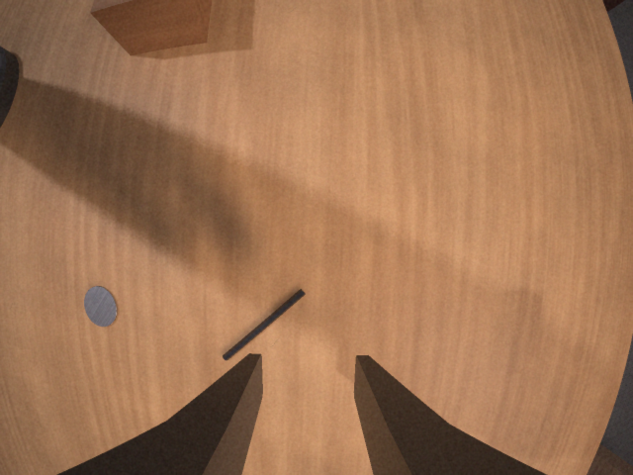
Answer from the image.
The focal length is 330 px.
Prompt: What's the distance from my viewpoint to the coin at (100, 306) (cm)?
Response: about 16.9 cm

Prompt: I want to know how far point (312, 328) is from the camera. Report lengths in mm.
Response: about 178 mm

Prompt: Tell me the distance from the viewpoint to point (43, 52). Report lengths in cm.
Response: about 16.2 cm

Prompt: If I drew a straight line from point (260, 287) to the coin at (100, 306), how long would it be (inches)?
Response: about 4.1 in

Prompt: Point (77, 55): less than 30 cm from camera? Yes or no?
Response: yes

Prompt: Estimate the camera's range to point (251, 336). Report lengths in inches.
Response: about 6.8 in

